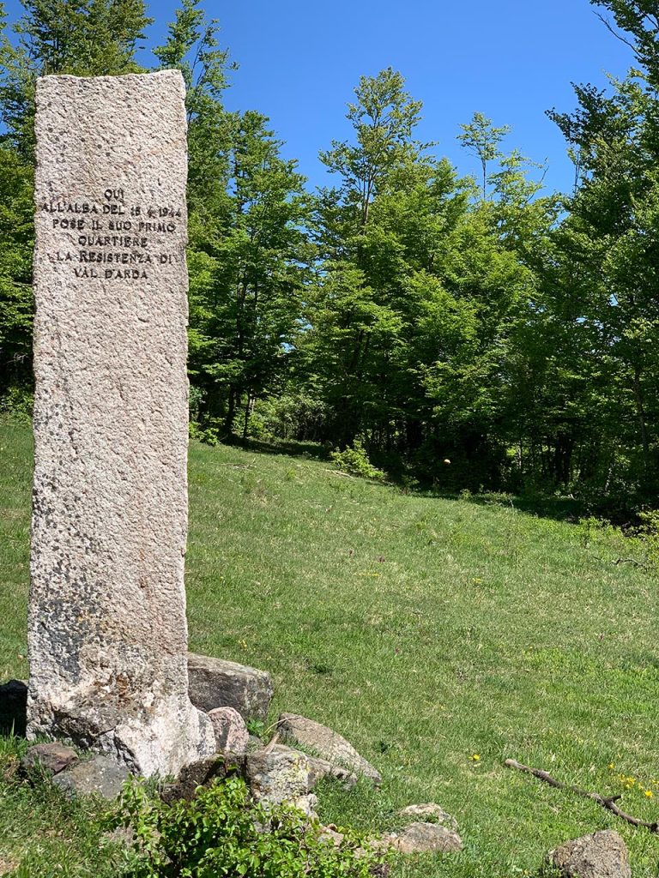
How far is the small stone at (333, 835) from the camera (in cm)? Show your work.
Edges: (320, 828), (342, 841)
True span ≈ 16.2 cm
Span in the image = √((342 − 320)² + (841 − 828)²) = 26 px
Focal length ≈ 780 px
Distance from the camera = focal length × true span ÷ span in the image = 780 × 16.2 ÷ 26 = 486.0 cm
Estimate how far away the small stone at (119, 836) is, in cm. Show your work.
Edges: (102, 837), (133, 837)
True span ≈ 19.3 cm
Span in the image = 133 − 102 = 31 px
Distance from the camera = focal length × true span ÷ span in the image = 780 × 19.3 ÷ 31 = 485.6 cm
